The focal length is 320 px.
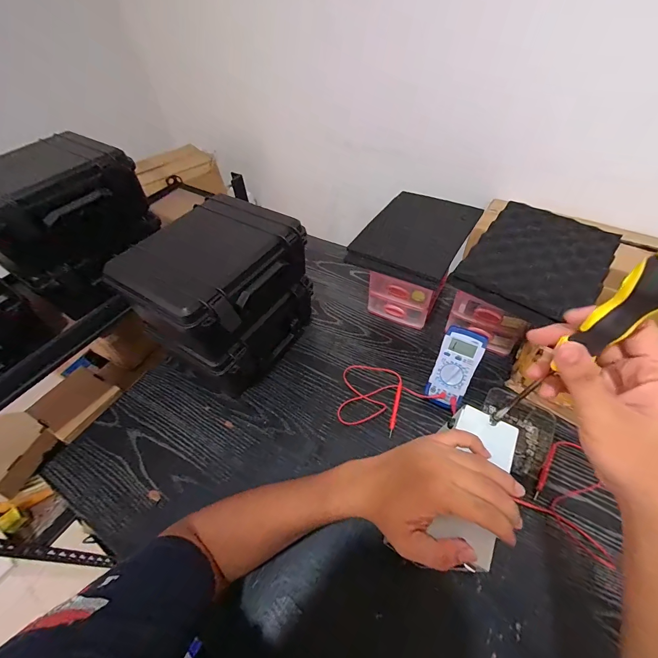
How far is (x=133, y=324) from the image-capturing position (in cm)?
80.5

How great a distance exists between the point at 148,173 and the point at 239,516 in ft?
3.983

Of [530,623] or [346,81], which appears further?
[346,81]

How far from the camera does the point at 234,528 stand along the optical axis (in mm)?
378

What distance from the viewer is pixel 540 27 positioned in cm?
99.4

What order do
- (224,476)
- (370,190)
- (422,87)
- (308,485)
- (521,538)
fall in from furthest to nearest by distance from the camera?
1. (370,190)
2. (422,87)
3. (224,476)
4. (521,538)
5. (308,485)

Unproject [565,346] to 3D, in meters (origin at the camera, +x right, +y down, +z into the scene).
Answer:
(0.173, 0.012, 0.236)

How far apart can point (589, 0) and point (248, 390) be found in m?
1.439

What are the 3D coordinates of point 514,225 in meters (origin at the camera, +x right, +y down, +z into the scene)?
(0.345, -0.193, 0.603)

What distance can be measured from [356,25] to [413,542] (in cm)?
135.4

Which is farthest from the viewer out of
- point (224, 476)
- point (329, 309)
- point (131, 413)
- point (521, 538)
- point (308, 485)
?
point (329, 309)

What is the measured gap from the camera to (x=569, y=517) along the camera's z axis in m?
0.459

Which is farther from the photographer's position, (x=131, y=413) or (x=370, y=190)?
(x=370, y=190)

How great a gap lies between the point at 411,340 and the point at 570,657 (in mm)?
484

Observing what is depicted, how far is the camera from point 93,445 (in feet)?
1.882

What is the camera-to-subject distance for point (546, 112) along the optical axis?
1113 millimetres

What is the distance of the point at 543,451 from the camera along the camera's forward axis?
52.1 cm

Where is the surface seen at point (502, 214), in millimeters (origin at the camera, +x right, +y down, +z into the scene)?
(334, -219, 621)

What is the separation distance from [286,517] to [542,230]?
63.1 cm

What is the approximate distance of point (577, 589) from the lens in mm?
410

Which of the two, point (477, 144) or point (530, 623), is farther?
point (477, 144)

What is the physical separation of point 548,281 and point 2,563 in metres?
1.774

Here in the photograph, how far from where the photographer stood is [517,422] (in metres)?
0.552
